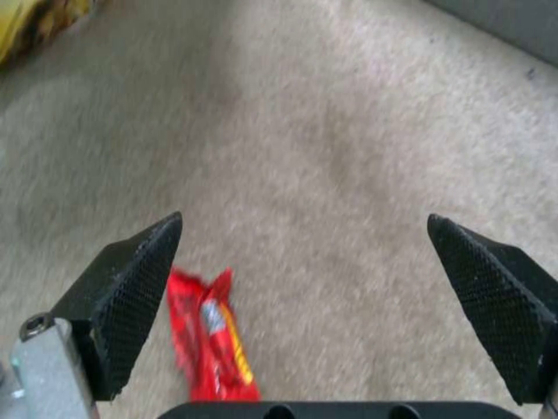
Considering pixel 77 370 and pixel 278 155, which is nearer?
pixel 77 370

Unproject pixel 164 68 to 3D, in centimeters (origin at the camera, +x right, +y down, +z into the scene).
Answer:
(-11.6, -10.7, 28.5)

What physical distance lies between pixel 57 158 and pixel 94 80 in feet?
0.23

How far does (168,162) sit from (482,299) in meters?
0.23

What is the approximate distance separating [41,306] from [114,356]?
6.46 inches

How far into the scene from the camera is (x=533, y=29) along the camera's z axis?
13.22 inches

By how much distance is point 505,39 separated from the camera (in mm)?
359

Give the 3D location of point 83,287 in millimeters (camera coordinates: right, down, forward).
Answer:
(-53, 16, 75)

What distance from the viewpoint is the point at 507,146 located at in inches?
11.71

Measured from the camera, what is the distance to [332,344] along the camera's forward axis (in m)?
0.20

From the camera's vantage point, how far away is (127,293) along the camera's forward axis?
0.260ft

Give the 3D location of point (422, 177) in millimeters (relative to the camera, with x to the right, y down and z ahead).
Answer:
(139, -23, 273)

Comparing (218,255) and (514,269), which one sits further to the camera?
(218,255)

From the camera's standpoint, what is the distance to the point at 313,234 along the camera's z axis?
23.6 cm

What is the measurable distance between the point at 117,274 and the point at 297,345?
14.7cm

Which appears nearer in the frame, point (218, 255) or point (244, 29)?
point (218, 255)

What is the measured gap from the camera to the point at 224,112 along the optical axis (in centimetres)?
27.5

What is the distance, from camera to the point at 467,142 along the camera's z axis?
0.29 metres

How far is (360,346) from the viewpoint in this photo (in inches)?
8.07

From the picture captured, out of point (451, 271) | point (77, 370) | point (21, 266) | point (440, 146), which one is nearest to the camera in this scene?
point (77, 370)

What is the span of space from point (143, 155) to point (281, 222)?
0.13 meters

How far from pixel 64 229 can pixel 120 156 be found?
0.197 ft

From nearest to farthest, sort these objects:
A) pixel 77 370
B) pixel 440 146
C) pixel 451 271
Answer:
pixel 77 370, pixel 451 271, pixel 440 146
